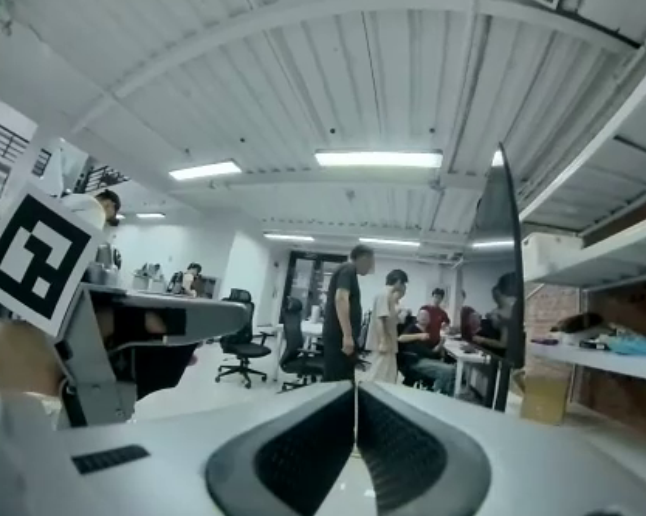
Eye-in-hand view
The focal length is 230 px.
Q: From the camera, how far is point [420, 245]?
(a) 6.8 feet (b) 14.7 feet
A: b
Q: I want to know how far point [417, 299] is from the camera.
(a) 15.0 feet (b) 7.5 feet (c) 1.9 feet (d) 3.7 feet
A: a
Q: Figure out whether point [422, 127] or point [383, 254] is nearer the camera.
(a) point [383, 254] (b) point [422, 127]
A: b
Q: Distance of point [276, 374] from the lens?
(a) 5.7 feet (b) 2.0 feet (c) 3.4 feet (d) 9.7 feet
A: d
Q: Tell me how far into the scene point [228, 256] sits, measured from the camera.
(a) 43.2 feet (b) 25.9 feet (c) 15.5 feet (d) 72.0 feet
A: c
Q: what depth is point [446, 242] at
(a) 13.9 feet (b) 6.5 feet (c) 3.1 feet
A: a
